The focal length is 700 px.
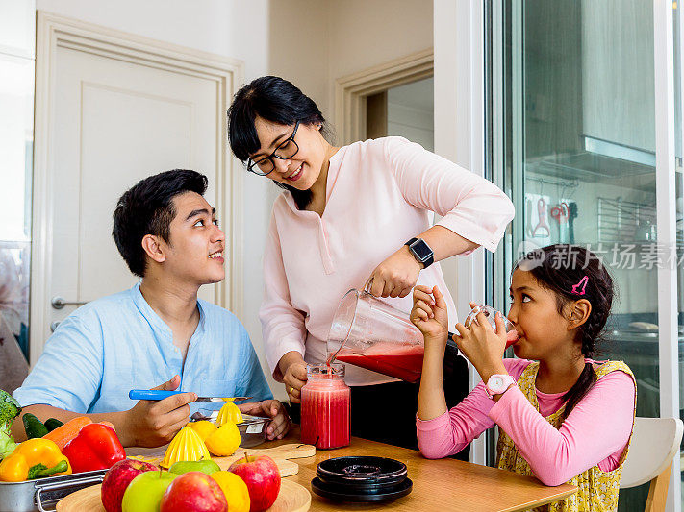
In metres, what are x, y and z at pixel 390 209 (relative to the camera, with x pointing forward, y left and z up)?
(1.65, -0.11, 0.11)

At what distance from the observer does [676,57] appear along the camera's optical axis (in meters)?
2.22

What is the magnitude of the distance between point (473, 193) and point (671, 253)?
101 centimetres

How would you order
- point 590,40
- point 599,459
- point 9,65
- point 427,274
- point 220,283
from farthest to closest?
point 220,283
point 9,65
point 590,40
point 427,274
point 599,459

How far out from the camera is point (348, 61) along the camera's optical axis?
3.88 meters

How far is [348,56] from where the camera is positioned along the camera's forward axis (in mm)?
3885

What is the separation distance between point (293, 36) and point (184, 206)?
7.36 feet

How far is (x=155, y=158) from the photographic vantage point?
3.42 metres

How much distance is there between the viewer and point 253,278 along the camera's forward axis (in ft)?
12.0

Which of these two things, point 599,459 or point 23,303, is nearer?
point 599,459

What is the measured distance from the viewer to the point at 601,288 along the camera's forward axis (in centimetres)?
147

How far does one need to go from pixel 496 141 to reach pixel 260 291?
61.5 inches

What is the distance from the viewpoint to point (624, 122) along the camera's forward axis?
2316 mm

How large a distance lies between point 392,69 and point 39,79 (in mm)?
1678

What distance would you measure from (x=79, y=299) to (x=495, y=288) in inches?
72.9

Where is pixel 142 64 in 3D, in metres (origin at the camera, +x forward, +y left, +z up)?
(3.39, 0.97, 0.93)

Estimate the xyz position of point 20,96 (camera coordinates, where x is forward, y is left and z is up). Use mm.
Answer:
(2881, 1324, 658)

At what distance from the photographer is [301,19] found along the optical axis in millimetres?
3894

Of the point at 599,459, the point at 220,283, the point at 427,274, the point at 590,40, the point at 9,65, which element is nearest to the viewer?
the point at 599,459

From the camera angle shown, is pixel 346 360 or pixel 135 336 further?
pixel 135 336

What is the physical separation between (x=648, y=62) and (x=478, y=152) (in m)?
0.68

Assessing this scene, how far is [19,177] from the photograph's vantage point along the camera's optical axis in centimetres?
287

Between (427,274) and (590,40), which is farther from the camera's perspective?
(590,40)
